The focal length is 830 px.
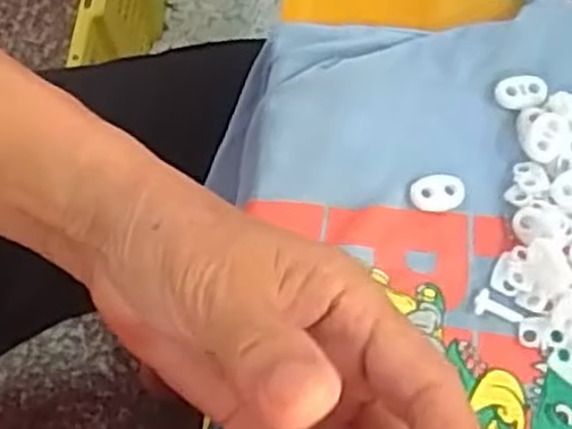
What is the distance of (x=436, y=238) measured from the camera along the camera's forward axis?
1.180 feet

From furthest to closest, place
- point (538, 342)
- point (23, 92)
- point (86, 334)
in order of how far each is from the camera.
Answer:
1. point (86, 334)
2. point (538, 342)
3. point (23, 92)

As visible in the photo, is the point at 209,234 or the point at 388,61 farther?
the point at 388,61

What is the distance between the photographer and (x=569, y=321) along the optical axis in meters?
0.35

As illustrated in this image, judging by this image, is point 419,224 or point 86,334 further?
point 86,334

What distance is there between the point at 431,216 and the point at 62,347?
590 mm

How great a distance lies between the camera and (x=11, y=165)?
0.952 feet

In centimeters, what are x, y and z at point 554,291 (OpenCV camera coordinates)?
(10.8, 3.1, 35.0)

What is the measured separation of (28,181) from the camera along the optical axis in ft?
0.95

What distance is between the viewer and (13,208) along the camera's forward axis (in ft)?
0.97

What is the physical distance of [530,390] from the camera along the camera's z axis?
347 millimetres

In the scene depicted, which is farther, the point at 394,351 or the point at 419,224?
the point at 419,224

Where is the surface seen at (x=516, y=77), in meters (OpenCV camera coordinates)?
(0.102, -0.061, 0.379)

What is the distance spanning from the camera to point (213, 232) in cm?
25.6

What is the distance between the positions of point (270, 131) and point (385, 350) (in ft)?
0.51

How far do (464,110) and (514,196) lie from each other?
0.04 metres

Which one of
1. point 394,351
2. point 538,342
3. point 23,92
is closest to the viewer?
point 394,351

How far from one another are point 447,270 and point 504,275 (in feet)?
0.07

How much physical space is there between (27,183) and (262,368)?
0.13 metres

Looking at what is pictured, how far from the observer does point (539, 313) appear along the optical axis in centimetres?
35.1

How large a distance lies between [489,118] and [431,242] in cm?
6.5

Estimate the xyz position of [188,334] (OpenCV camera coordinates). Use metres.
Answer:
(-0.028, 0.035, 0.242)

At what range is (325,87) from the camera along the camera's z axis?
375 mm
